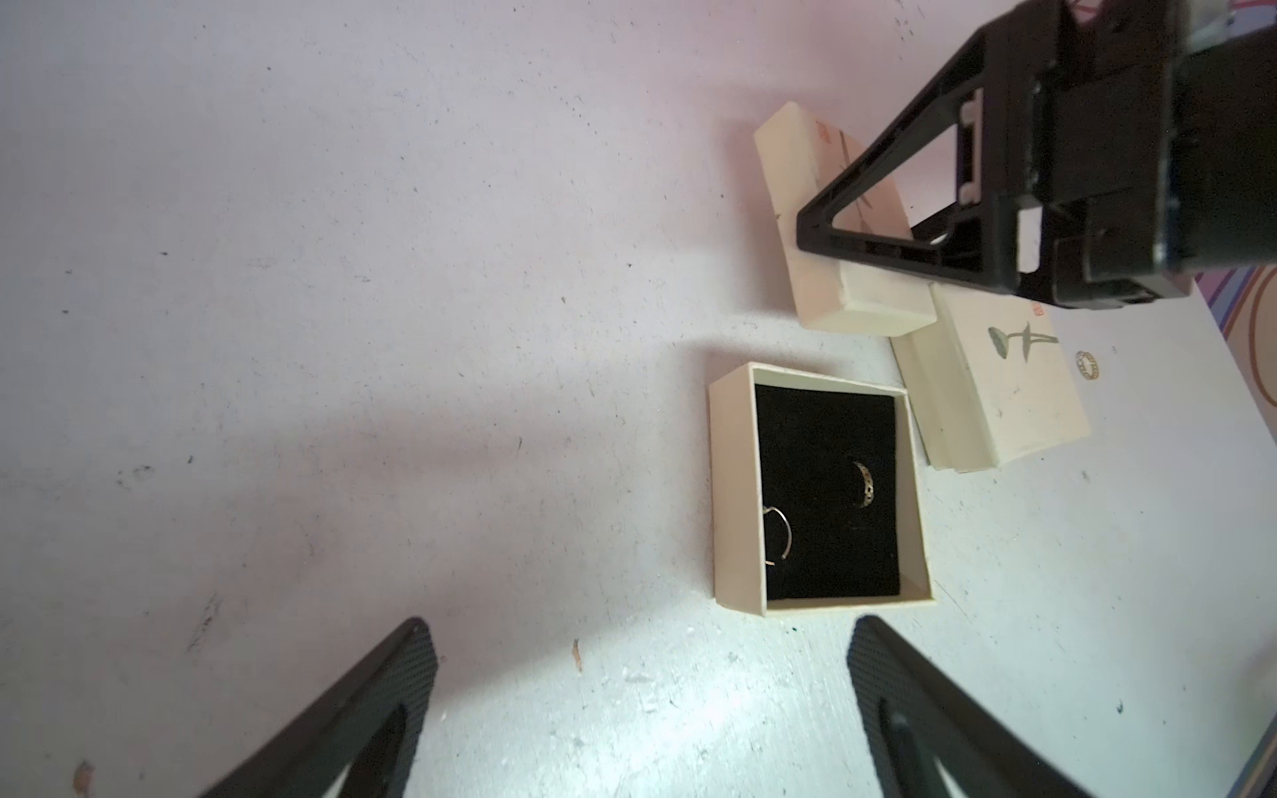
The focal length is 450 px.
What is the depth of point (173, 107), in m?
0.15
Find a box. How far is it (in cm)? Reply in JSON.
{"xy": [738, 444], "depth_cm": 17.7}
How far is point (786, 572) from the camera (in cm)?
17.2
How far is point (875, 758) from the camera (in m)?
0.09
